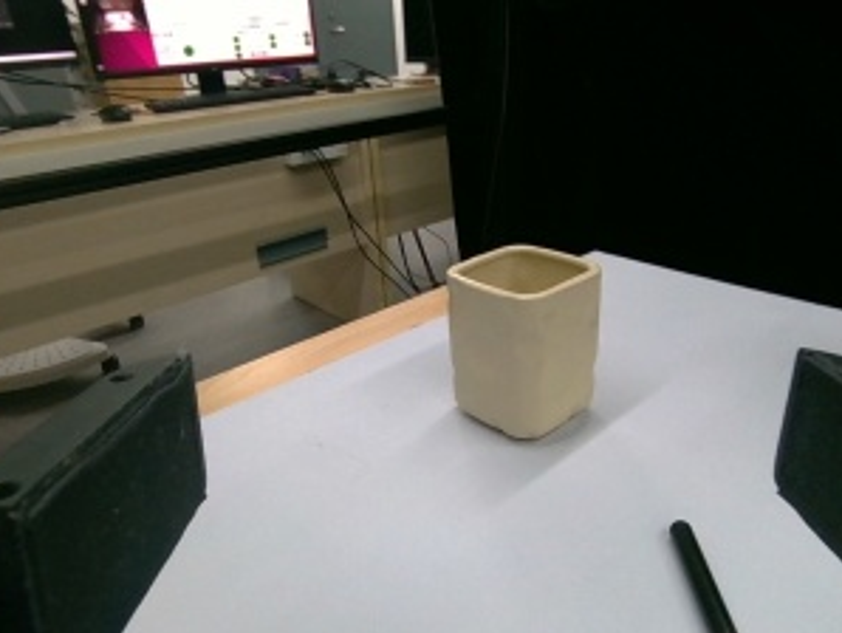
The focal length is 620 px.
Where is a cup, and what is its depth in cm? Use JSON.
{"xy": [526, 340], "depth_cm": 37.1}
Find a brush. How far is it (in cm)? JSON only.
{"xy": [707, 594], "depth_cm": 28.2}
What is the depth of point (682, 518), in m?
0.339
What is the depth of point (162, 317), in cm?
221.3
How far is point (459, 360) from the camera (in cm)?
41.9
